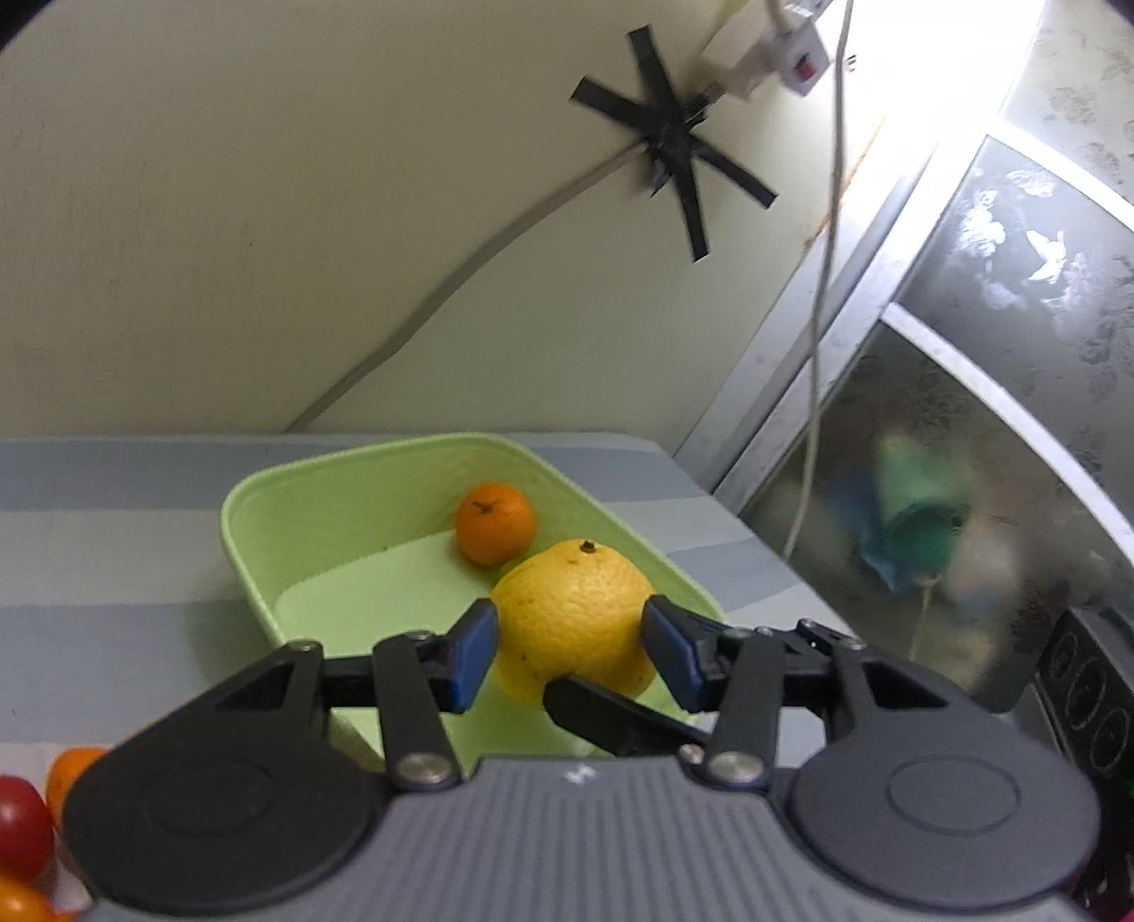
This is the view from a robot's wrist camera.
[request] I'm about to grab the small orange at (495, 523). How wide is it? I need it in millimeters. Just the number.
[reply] 40
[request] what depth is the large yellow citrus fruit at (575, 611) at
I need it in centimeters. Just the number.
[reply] 15
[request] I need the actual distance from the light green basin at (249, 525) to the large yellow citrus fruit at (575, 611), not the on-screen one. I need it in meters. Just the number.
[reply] 0.12
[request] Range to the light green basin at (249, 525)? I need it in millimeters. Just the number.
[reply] 166
